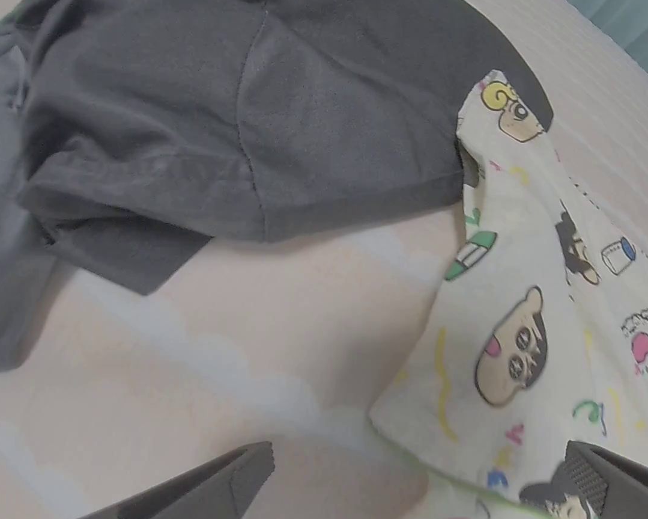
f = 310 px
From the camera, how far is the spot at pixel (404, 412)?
It's roughly 4.1 in from the lens.
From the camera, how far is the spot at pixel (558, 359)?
It's roughly 4.5 in from the lens.
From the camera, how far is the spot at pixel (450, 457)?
It's roughly 3.8 in from the lens.
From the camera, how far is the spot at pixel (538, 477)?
It's roughly 3.6 in from the lens.
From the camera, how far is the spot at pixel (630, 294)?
It's roughly 5.8 in from the lens.
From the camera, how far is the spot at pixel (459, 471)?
It's roughly 3.7 in from the lens.
